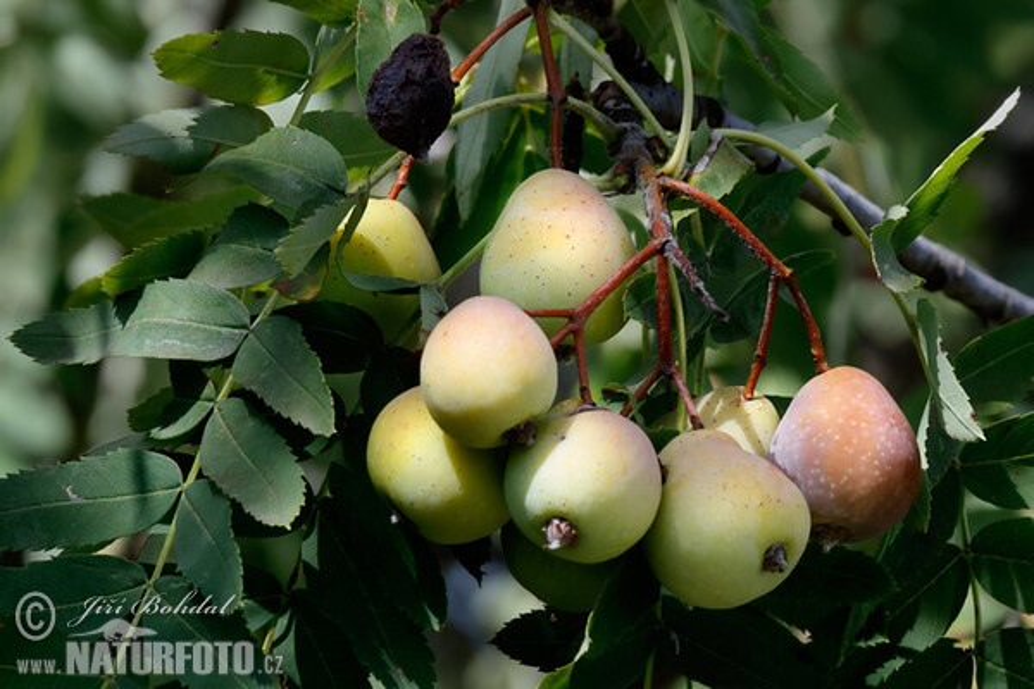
The width across the yellow-green fruit @ 724,524 works out to 2.6 centimeters.
From the viewpoint of this photo, the cluster of fruit @ 610,460 is 26.8 centimeters away.
When the fruit stem @ 764,259 is compared to the cluster of fruit @ 610,460, the one with the greater longest dimension is the cluster of fruit.
